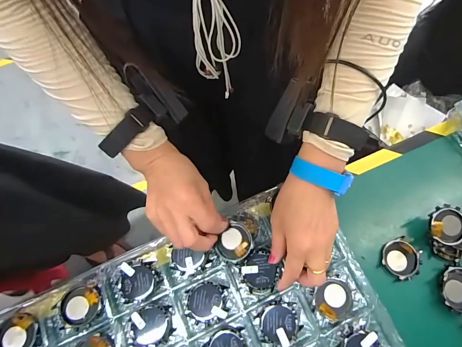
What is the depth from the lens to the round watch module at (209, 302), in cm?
35.2
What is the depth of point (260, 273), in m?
0.354
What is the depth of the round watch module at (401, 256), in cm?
38.4
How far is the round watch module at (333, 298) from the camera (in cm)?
34.7
